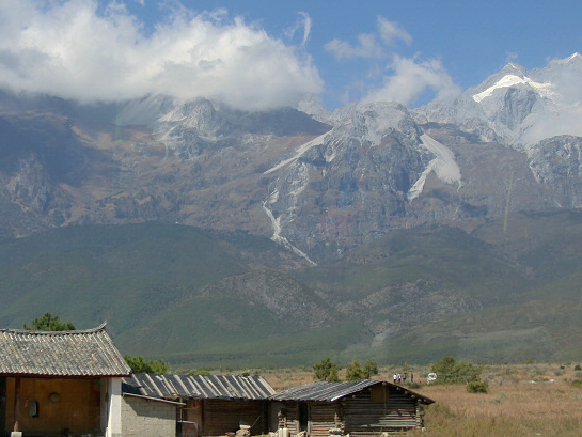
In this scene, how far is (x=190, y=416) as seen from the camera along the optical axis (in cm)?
4494

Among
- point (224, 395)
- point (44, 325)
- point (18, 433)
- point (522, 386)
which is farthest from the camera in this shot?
point (522, 386)

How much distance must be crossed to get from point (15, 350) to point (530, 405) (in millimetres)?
29771

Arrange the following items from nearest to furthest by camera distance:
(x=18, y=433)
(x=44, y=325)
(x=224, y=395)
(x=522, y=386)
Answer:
(x=18, y=433) < (x=224, y=395) < (x=44, y=325) < (x=522, y=386)

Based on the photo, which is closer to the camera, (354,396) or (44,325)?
(354,396)

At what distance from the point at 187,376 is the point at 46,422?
9156mm

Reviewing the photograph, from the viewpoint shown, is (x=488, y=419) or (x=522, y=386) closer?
(x=488, y=419)

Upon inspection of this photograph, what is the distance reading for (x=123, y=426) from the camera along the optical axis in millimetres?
40780

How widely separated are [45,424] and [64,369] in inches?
142

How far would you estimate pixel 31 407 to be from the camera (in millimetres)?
40623

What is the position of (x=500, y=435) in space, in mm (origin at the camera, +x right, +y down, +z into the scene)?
(7414, 7745, 33926)

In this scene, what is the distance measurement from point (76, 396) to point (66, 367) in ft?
9.80

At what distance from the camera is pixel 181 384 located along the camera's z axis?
45.7 meters

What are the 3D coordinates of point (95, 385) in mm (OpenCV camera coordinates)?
(-9082, 7758, 42197)

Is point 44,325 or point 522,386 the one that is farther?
point 522,386

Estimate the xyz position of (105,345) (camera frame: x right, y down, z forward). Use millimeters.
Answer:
(-8693, 5958, 42492)

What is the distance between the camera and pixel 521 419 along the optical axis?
4133cm

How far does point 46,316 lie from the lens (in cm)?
6035

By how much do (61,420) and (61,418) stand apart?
10cm

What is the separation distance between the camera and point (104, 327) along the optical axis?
4513cm

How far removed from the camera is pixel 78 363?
132 feet

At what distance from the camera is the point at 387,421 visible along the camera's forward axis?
4351cm

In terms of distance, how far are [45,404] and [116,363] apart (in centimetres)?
388
